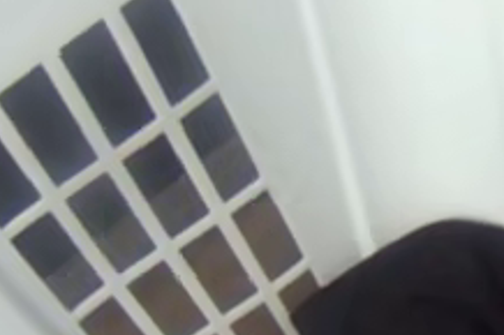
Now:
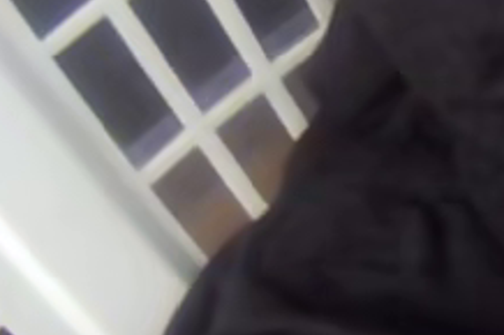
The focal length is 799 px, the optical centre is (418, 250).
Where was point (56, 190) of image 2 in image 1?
out of view
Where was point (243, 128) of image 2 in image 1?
out of view
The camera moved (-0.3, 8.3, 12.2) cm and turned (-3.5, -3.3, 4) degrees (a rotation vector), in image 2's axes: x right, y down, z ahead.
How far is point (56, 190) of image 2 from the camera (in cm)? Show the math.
In image 1: out of view, so can't triangulate
Estimated depth ≈ 16.3 cm
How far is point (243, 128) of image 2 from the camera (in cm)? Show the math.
In image 1: out of view, so can't triangulate
Estimated depth ≈ 19.8 cm
